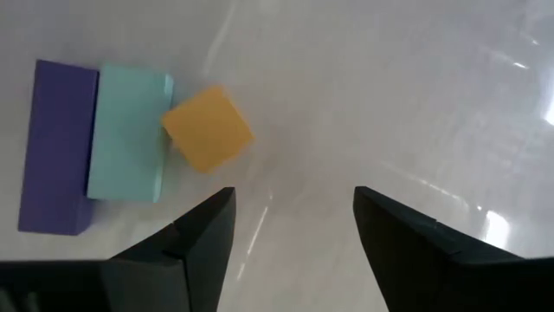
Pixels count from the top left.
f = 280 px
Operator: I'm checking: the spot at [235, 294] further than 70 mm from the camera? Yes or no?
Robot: yes
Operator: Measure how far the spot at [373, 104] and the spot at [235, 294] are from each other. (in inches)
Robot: 5.3 in
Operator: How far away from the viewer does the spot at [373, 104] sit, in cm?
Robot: 16.5 cm
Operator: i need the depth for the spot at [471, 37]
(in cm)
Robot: 17.5 cm
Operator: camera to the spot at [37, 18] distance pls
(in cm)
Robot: 13.2 cm
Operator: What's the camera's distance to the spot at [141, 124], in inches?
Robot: 5.0 in
